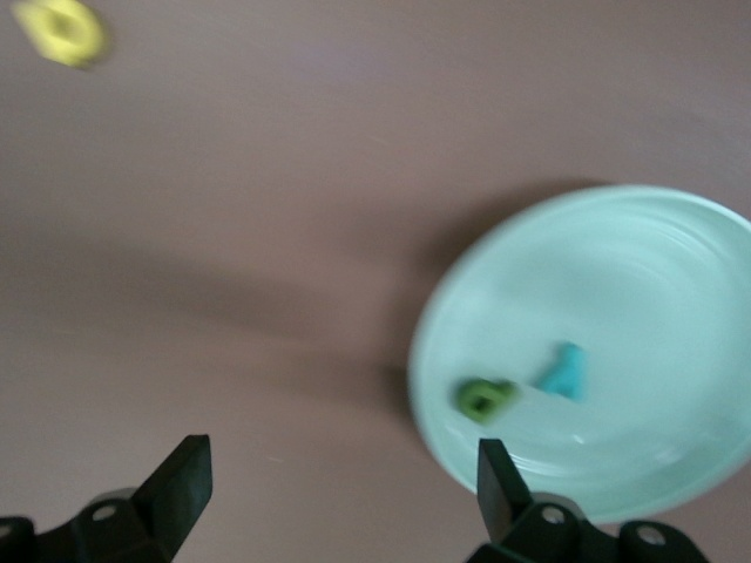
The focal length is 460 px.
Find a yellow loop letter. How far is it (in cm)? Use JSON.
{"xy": [65, 29], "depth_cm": 20.7}
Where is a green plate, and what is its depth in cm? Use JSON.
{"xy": [657, 246], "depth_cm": 23.3}
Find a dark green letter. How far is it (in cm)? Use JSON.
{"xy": [486, 399], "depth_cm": 26.5}
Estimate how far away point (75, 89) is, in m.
0.220
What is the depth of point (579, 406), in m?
0.267
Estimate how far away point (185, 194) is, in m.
0.236
